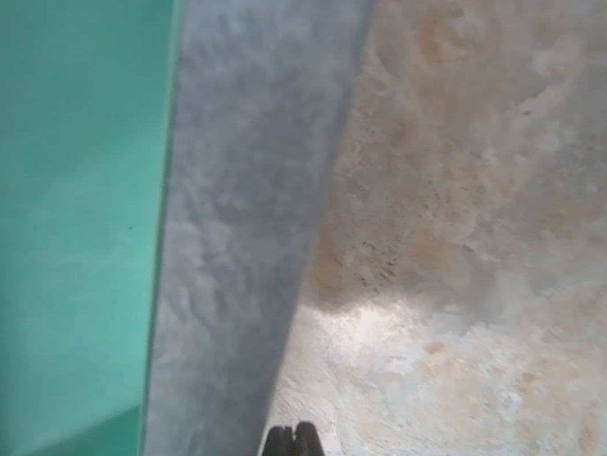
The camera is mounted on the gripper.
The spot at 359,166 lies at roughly 4.1 inches from the camera.
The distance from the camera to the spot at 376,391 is 5.1 inches.
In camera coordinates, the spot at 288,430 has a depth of 3.6 inches.
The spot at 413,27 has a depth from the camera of 3.5 inches.
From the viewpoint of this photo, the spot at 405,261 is 4.4 inches away.
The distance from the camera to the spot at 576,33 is 3.3 inches.
